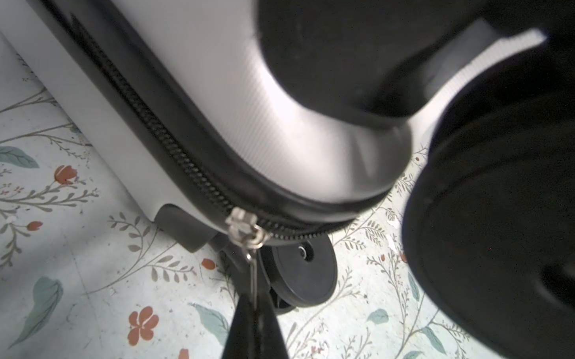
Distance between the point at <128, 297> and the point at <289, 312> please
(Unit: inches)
4.2

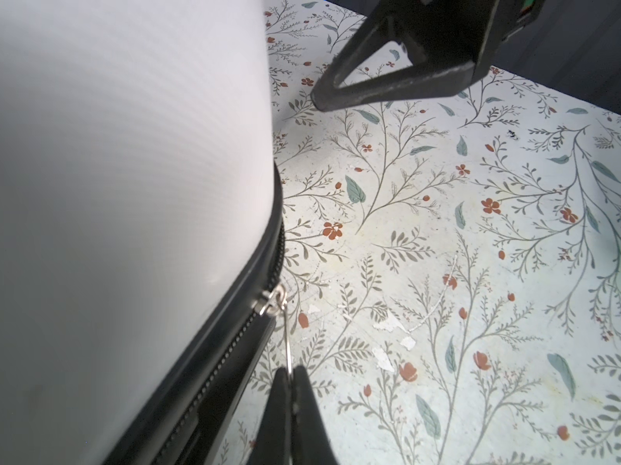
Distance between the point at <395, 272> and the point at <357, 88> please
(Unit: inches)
5.5

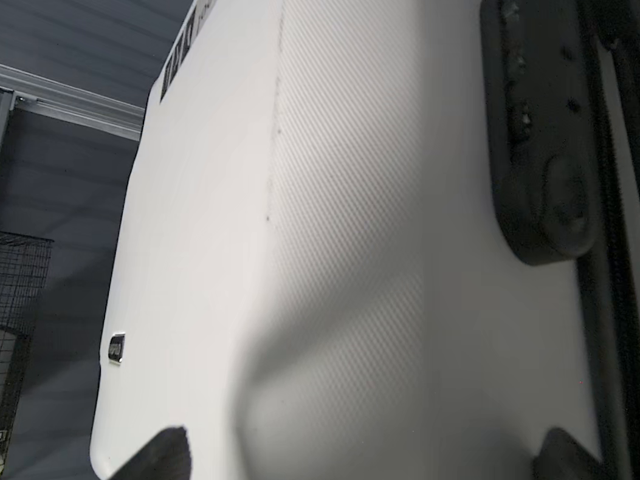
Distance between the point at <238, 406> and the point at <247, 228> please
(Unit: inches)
1.8

